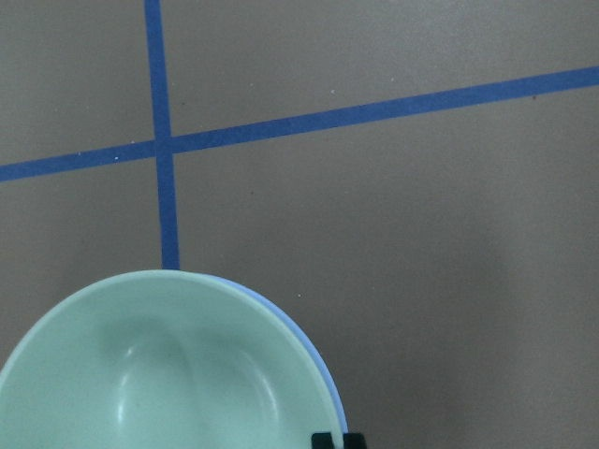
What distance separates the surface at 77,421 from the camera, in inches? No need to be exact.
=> 7 inches
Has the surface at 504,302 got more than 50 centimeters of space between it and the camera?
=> no
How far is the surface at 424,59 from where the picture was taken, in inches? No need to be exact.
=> 9 inches
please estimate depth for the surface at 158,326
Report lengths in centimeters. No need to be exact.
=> 19 centimeters
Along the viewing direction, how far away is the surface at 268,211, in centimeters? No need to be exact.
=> 23 centimeters
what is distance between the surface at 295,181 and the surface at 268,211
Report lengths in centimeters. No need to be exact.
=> 2 centimeters
